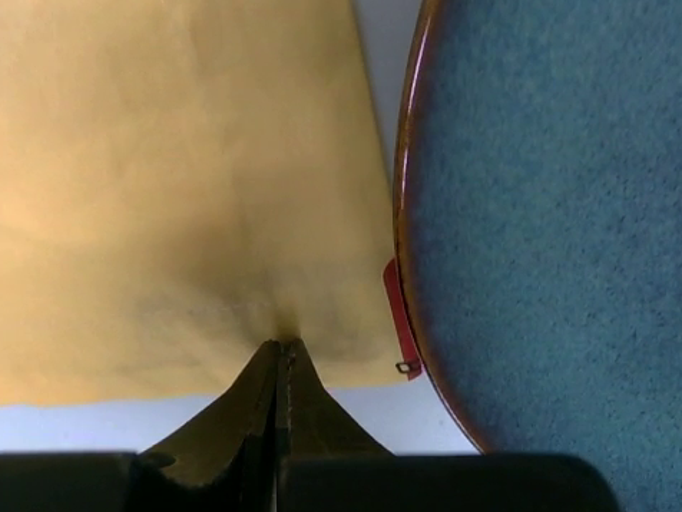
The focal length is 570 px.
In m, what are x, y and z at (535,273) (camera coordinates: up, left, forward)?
(-0.003, -0.036, 0.108)

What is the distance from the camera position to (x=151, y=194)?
122mm

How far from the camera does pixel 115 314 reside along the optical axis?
144mm

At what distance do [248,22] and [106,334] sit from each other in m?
0.091

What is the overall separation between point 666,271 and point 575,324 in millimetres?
20

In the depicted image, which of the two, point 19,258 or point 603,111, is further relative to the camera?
point 19,258

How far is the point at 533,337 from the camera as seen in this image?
0.376ft

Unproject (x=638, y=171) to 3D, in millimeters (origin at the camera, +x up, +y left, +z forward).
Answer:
(14, -51, 101)

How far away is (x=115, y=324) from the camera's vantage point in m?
0.146

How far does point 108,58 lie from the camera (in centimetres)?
10.6

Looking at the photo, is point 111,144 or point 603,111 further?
point 111,144

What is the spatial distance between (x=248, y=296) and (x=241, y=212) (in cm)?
2.4

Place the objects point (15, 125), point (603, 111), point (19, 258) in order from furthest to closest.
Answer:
point (19, 258) > point (15, 125) > point (603, 111)

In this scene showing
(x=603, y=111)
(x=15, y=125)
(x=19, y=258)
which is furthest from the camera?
(x=19, y=258)

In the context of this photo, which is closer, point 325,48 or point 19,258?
point 325,48

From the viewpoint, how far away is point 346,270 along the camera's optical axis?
5.17 inches

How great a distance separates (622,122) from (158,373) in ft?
0.418

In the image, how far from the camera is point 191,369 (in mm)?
154

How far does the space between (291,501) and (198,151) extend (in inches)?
3.76

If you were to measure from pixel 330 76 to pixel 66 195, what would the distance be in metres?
0.065

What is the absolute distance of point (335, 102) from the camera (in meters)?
0.109

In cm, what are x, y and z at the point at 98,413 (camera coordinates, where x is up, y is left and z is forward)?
(-4.9, 7.6, 16.9)

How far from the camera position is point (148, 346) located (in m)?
0.150
